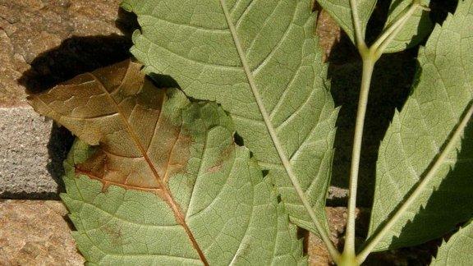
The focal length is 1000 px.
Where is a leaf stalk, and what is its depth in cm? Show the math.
Pixel: (356, 151)
Edge pixels: (346, 254), (368, 52)
Span in pixels = sqrt((368 - 346)^2 + (254 - 52)^2) = 203 px
Actual span ≈ 4.0 cm
Depth = focal length * actual span / span in pixels = 1000 * 4.0 / 203 = 19.7 cm
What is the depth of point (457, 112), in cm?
19.5
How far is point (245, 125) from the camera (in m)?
0.20
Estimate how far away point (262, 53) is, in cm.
19.2
